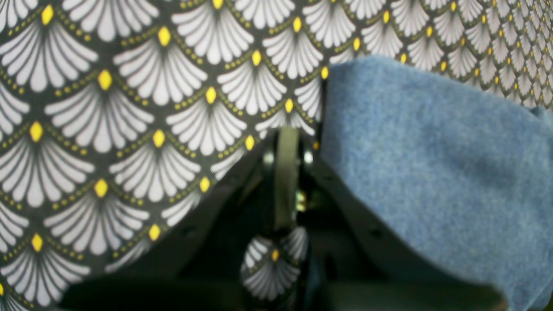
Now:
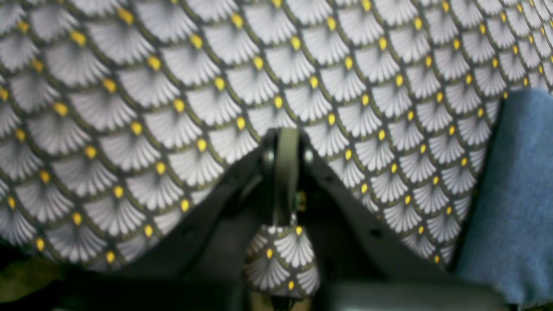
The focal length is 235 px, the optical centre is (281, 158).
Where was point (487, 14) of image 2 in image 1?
out of view
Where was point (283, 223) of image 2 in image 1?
on the gripper
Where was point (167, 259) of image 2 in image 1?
on the gripper
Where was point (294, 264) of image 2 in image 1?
out of view
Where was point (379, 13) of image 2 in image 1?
out of view
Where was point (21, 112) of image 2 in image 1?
out of view
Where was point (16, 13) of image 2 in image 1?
out of view
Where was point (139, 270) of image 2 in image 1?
on the gripper
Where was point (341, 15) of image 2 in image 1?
out of view
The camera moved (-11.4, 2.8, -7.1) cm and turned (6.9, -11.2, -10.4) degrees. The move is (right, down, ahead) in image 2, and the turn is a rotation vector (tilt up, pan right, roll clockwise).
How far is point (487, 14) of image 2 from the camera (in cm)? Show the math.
Match in image 1: out of view, so can't triangulate
Depth ≈ 17.4 cm
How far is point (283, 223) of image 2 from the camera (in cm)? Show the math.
Match in image 1: it moves with the camera, so can't triangulate
Depth ≈ 10.4 cm
